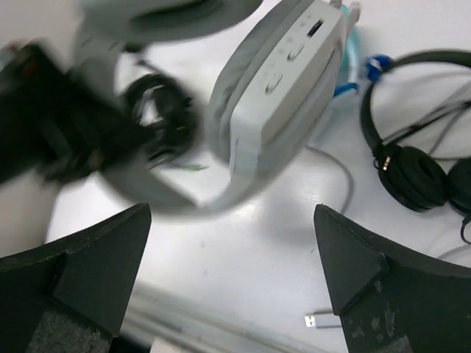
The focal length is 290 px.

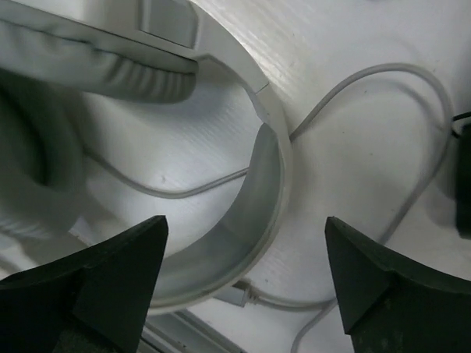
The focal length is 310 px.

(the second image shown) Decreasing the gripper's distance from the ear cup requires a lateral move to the left.
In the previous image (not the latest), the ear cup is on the right.
